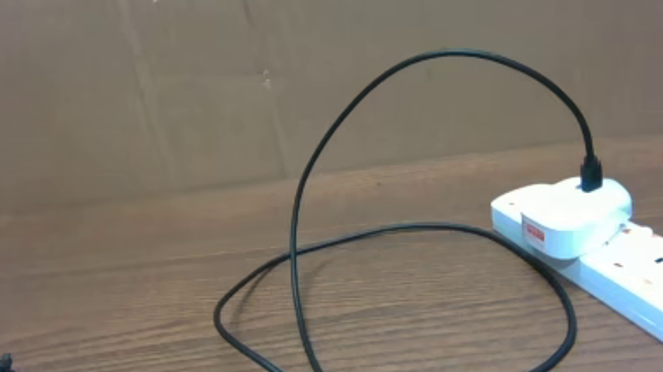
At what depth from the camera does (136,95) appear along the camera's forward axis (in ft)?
2.112

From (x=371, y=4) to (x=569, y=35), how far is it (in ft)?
0.650

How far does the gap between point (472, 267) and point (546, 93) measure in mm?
250

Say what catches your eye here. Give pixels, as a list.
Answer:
- charger [453, 57]

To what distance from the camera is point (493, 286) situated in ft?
1.323

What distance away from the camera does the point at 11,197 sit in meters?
0.725

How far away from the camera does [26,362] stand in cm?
42.5

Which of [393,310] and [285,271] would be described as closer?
[393,310]

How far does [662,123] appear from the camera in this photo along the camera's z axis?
580mm

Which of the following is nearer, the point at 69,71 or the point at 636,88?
the point at 636,88

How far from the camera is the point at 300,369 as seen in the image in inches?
14.28

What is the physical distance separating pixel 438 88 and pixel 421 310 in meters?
0.281

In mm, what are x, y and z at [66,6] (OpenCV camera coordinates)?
(-292, -198, 610)

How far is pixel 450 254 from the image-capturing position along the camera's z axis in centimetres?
45.0

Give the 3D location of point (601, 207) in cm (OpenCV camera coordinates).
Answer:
(17.8, 1.4, 37.1)

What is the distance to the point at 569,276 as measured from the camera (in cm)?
38.9

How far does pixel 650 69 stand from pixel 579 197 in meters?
0.261

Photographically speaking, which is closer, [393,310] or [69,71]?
[393,310]
